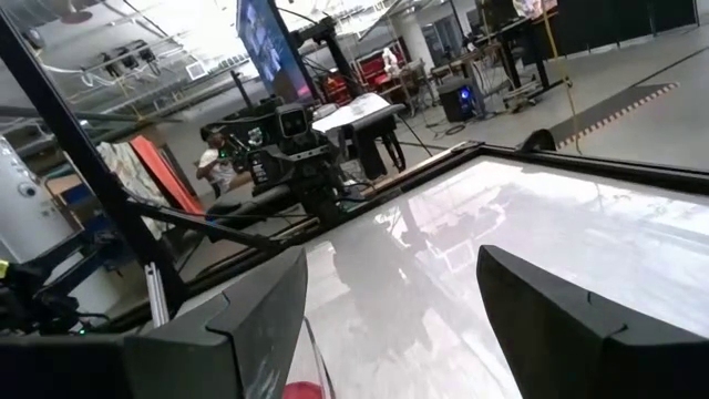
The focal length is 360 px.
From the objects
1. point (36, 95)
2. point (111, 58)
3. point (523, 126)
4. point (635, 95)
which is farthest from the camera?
point (111, 58)

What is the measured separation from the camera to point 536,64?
4.660 meters

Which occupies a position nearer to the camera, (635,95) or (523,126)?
(635,95)

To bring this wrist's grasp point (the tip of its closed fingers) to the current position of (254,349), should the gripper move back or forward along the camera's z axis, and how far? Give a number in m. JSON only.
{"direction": "back", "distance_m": 0.042}

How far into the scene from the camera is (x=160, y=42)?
473.4cm

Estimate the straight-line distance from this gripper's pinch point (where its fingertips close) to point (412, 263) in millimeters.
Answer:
400

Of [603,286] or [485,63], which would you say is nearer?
[603,286]

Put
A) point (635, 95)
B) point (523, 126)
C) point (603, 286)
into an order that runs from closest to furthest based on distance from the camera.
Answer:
point (603, 286) < point (635, 95) < point (523, 126)

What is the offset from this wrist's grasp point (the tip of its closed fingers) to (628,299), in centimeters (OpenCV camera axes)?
(21.5, 6.3, 18.6)

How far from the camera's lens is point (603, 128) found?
2.837 metres

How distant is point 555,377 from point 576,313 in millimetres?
16

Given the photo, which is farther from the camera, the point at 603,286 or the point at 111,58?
the point at 111,58

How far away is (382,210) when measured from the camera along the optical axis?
29.46 inches

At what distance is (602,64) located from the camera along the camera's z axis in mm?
4650

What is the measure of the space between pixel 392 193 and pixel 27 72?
717 mm

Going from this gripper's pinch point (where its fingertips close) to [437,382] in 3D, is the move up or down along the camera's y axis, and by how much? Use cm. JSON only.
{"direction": "down", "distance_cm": 13.2}

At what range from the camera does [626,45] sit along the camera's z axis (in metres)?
4.932

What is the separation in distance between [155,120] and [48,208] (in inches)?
78.61

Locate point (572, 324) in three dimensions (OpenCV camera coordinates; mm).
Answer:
(40, 22, 65)

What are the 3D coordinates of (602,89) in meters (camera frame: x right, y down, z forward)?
(2.531, -1.157, 3.677)

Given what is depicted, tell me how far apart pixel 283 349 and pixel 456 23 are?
5.778 m

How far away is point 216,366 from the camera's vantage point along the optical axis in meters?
0.054

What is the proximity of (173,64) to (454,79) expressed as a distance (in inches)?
152.71

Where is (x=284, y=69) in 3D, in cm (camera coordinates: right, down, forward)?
(-23.3, -42.5, 115.6)

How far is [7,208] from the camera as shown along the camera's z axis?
3.063m

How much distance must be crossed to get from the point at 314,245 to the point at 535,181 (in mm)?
418

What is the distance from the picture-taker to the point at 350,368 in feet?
1.166
